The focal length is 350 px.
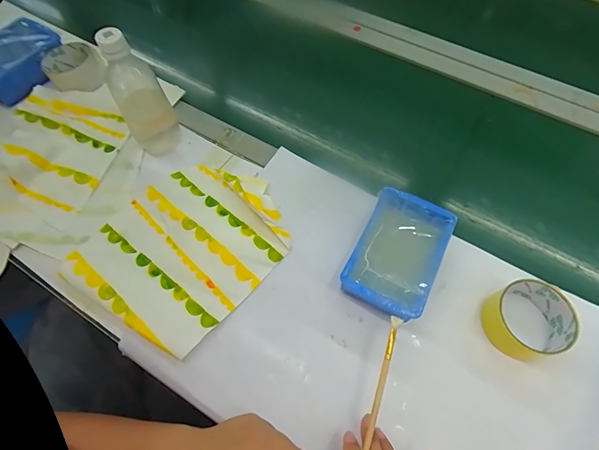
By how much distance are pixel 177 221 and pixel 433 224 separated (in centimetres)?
33.4

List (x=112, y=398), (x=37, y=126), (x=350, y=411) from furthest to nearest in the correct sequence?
1. (x=37, y=126)
2. (x=112, y=398)
3. (x=350, y=411)

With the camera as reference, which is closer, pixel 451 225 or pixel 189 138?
pixel 451 225

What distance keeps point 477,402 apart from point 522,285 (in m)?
0.150

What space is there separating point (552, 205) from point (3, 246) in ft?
2.963

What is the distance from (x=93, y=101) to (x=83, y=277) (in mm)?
338

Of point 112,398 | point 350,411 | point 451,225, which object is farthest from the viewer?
point 112,398

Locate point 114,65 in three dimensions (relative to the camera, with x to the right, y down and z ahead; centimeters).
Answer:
(-22.1, -19.1, 41.8)

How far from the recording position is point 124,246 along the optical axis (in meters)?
0.466

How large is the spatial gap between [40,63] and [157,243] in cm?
43.3

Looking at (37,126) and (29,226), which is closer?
(29,226)

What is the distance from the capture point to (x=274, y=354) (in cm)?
40.9

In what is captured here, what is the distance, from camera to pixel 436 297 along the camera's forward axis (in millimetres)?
436

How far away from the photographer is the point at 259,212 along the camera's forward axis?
0.464 m

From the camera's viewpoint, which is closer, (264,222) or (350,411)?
(350,411)

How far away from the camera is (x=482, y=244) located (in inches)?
18.98

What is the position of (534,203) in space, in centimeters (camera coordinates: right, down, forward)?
(45.2, -4.1, 67.3)

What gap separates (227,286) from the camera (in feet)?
1.437

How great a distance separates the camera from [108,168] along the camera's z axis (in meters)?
0.520

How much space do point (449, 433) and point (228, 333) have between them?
0.267 metres

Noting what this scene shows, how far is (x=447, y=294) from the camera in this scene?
438mm

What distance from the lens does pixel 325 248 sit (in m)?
0.465

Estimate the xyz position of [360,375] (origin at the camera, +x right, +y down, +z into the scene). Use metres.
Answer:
(0.070, 0.170, 0.396)
